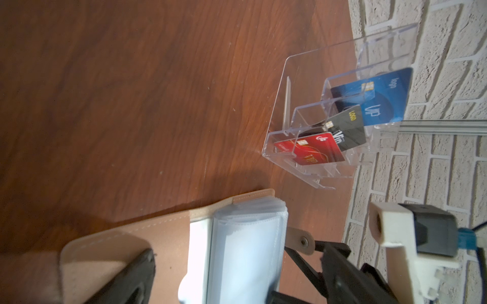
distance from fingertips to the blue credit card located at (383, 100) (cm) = 16.8
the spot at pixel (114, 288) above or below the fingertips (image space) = below
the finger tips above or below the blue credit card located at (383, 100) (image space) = below
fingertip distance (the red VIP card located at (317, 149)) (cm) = 12.6
